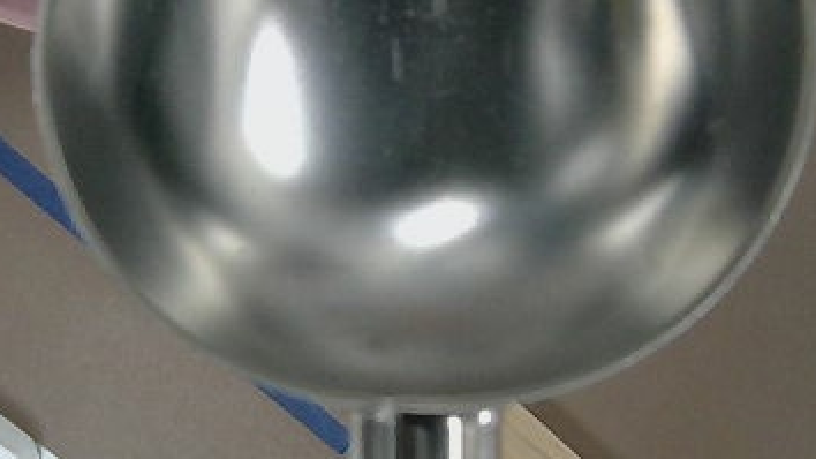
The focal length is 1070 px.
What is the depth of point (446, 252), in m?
0.115
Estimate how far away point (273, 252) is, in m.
0.118
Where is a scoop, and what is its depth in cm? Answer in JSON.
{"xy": [425, 58], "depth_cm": 11.3}
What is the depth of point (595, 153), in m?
0.117
